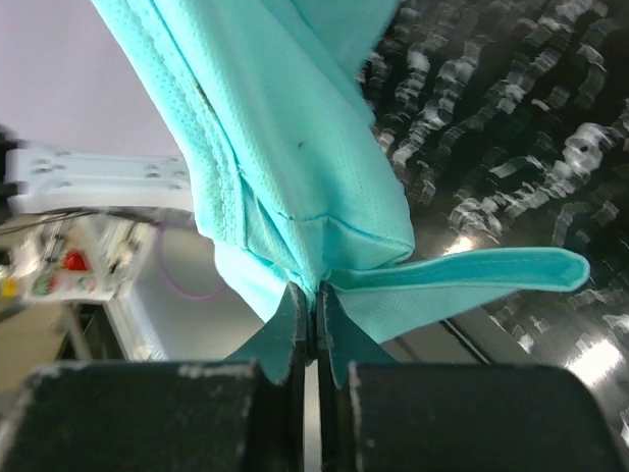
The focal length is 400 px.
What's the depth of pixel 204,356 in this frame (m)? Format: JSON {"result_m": 0.712}
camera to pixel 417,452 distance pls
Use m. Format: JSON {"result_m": 0.030}
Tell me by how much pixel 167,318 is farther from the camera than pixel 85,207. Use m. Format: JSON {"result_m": 0.380}
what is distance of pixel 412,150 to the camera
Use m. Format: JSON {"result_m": 0.488}
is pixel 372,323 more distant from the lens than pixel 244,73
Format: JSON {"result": true}
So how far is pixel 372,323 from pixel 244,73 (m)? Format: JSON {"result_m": 0.102}
